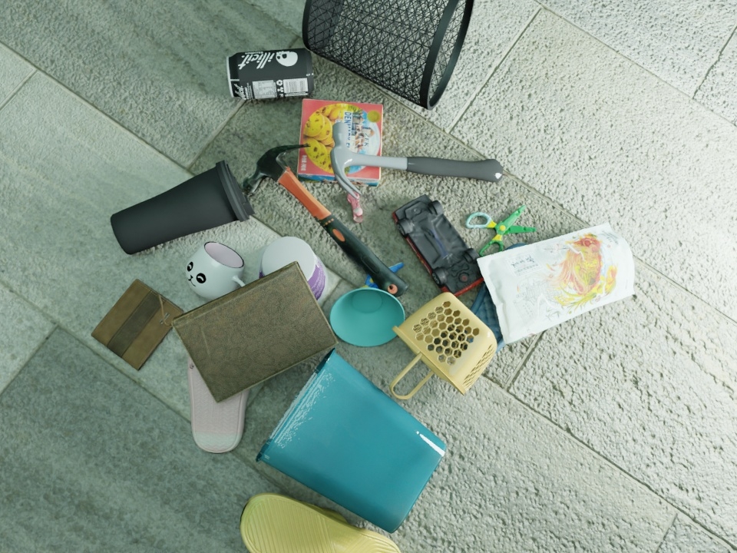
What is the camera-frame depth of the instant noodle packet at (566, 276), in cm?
116.6
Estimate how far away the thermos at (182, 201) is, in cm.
116.6
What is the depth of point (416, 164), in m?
1.201
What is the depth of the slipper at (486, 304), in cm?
117.9
